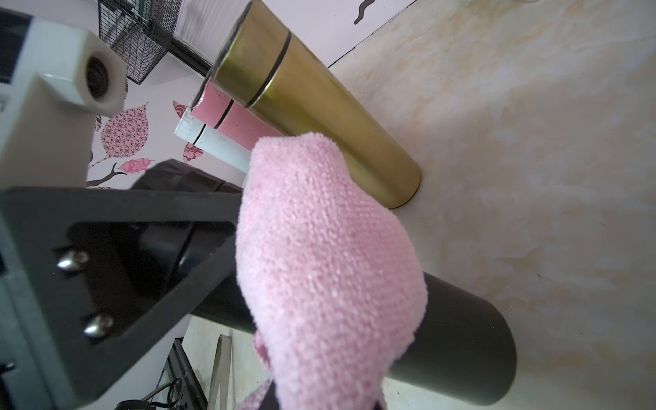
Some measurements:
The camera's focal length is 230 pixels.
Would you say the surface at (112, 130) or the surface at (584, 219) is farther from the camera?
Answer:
the surface at (112, 130)
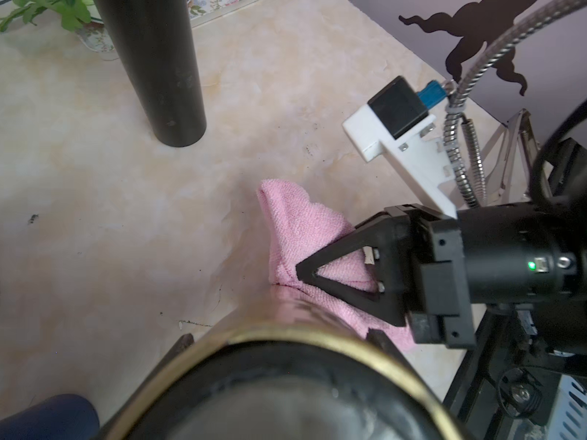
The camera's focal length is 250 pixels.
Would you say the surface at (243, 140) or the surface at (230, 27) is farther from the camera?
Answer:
the surface at (230, 27)
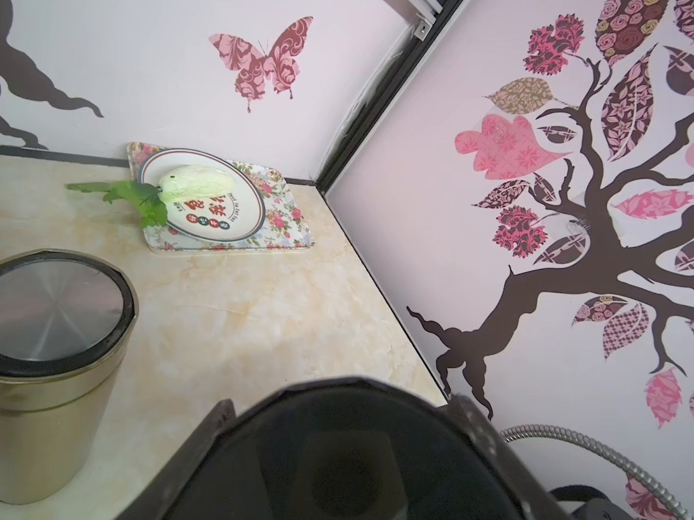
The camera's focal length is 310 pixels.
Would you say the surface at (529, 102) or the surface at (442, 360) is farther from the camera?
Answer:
the surface at (442, 360)
